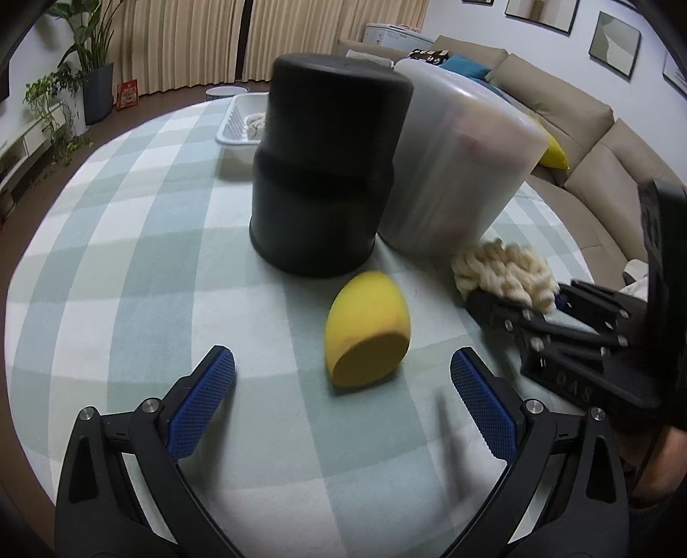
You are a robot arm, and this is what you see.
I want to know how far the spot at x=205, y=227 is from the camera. Estimated at 16.5 cm.
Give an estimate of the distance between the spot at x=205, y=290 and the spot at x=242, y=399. They're about 6.5 cm apart.
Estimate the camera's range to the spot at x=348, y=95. The depth is 8.5 cm.
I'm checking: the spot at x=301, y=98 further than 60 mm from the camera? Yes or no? yes
